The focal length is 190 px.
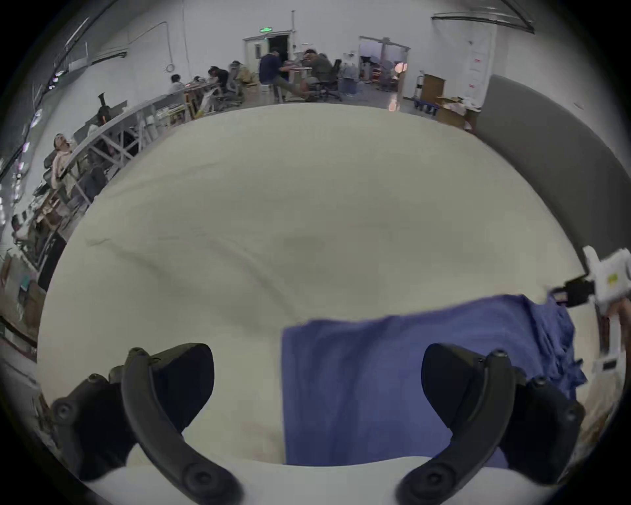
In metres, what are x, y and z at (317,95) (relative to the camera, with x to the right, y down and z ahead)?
(0.030, -3.139, 2.867)

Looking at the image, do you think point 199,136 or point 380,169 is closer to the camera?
point 380,169

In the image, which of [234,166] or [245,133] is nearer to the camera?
[234,166]

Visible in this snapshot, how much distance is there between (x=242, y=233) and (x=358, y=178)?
224 mm

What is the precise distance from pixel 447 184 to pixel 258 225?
0.402m

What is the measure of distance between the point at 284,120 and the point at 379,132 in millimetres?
333

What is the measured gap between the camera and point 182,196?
30.0cm

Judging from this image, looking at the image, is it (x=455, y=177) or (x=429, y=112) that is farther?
(x=429, y=112)

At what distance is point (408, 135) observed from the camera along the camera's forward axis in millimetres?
513

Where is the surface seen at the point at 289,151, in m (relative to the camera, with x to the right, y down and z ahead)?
(-0.061, -0.233, 0.387)

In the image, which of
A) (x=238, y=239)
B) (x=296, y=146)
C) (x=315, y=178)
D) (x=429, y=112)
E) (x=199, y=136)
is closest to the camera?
(x=238, y=239)

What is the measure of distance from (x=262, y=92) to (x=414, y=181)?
4.031m

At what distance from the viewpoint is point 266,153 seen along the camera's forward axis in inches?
15.12

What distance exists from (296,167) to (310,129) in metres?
0.259

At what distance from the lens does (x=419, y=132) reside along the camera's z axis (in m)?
0.565

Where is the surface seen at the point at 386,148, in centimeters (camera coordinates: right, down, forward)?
(18.3, -27.0, 41.5)

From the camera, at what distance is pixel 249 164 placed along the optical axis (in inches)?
13.93

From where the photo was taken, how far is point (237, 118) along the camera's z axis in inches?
24.92

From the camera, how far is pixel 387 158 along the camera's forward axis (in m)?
0.379

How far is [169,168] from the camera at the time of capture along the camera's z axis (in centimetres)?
38.5

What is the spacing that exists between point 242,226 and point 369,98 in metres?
5.463

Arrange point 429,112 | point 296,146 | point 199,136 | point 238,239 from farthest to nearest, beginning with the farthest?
point 429,112
point 199,136
point 296,146
point 238,239

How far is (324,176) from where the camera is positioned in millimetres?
322
